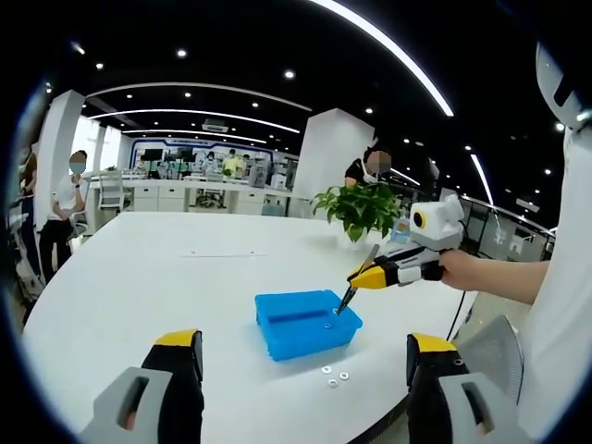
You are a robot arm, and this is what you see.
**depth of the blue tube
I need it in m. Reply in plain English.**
There isn't a blue tube in this view.

**Work out which of point <178, 262> and point <190, 285> is closer to the camera. Reply in plain English.**
Point <190, 285> is in front.

**Give me the range from the camera to point <290, 258>. I need it in m. Reply in plain English.**
It's roughly 0.664 metres from the lens.

